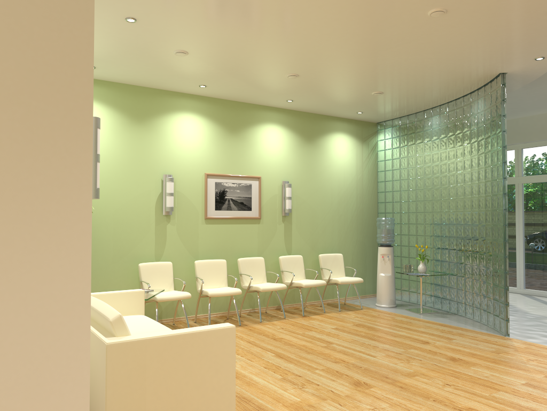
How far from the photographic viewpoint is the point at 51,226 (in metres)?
2.26

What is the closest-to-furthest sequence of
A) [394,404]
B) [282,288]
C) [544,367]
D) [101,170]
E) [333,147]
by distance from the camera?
1. [394,404]
2. [544,367]
3. [101,170]
4. [282,288]
5. [333,147]

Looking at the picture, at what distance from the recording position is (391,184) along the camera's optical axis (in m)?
8.85

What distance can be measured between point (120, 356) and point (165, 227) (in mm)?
4085

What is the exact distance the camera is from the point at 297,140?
26.8ft

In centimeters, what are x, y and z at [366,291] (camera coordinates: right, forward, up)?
(175, 895, -162)

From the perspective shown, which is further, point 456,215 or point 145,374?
point 456,215

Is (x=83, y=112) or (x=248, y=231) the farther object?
(x=248, y=231)

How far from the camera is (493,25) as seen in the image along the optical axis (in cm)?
459

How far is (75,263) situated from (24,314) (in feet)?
1.03

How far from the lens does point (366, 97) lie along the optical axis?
7302mm

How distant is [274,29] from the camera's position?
4.69 m

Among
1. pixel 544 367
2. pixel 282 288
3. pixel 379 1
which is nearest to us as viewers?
pixel 379 1

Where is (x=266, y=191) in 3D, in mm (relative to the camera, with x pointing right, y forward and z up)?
(-119, 7785, 233)

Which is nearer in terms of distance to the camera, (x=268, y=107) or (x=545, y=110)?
(x=268, y=107)

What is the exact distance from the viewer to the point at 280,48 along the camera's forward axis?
5.23m

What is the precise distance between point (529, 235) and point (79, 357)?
9.26 m

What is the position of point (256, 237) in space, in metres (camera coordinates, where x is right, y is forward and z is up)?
(-0.28, 7.66, -0.52)

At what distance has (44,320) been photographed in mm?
2232

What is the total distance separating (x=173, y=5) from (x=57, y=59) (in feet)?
7.06

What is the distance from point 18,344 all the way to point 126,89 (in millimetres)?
5011

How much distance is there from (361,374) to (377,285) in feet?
12.2

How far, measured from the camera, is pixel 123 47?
17.0 feet
